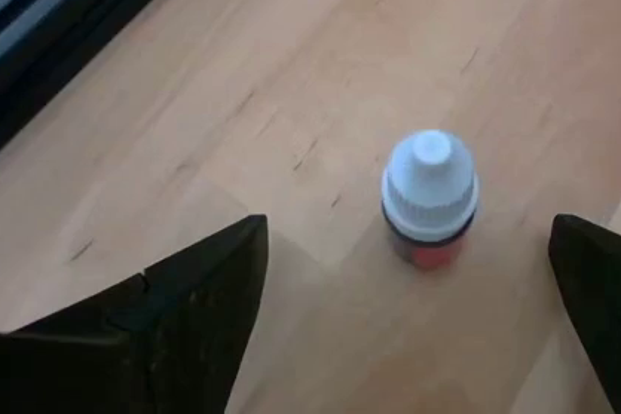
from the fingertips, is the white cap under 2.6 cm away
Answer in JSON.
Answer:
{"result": false}
